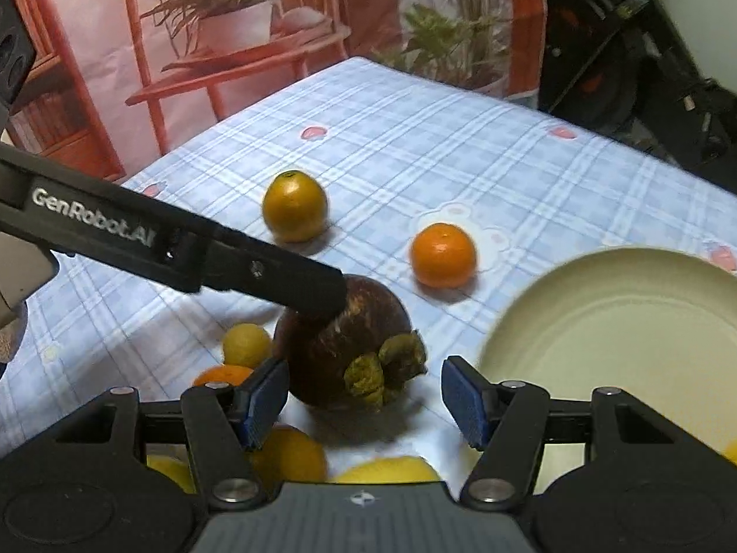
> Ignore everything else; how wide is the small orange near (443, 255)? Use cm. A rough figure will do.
4 cm
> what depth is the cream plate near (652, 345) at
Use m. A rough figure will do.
0.18 m
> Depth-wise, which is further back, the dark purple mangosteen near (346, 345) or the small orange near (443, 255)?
the small orange
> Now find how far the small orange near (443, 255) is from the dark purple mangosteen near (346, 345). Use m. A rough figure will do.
0.09 m
